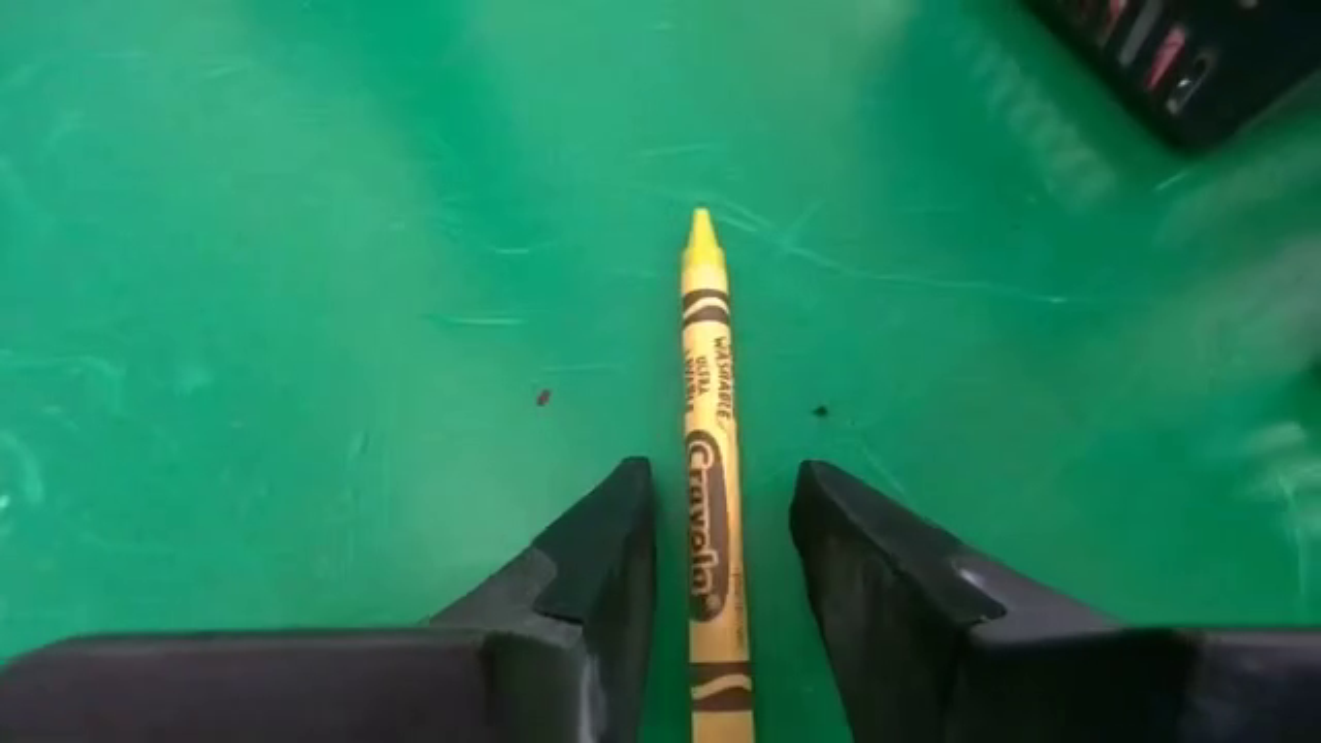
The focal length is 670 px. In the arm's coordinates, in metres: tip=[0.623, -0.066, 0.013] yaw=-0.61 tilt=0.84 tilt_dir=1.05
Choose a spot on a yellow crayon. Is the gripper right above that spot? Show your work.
Yellow crayon: pixel (704, 413)
Where the gripper would land: (728, 494)
Offset right in the picture ≈ -0.003 m
Offset up in the picture ≈ 0.009 m
Picture right, in the arm's axes = (cos(yaw), sin(yaw)) = (cos(-0.61), sin(-0.61)) = (0.820, -0.573)
Picture up, in the arm's axes = (-sin(yaw), cos(yaw)) = (0.573, 0.820)
Move = offset right * picture right + offset up * picture up = -0.003 * (0.820, -0.573) + 0.009 * (0.573, 0.820) = (0.003, 0.009) m
Goal = tip + move = (0.623, -0.066) + (0.003, 0.009) = (0.626, -0.057) m
Distance to move = sqrt(0.003^2 + 0.009^2) = 0.009 m
Lined up (within 0.02 m)? 0.009 < 0.02, so yes
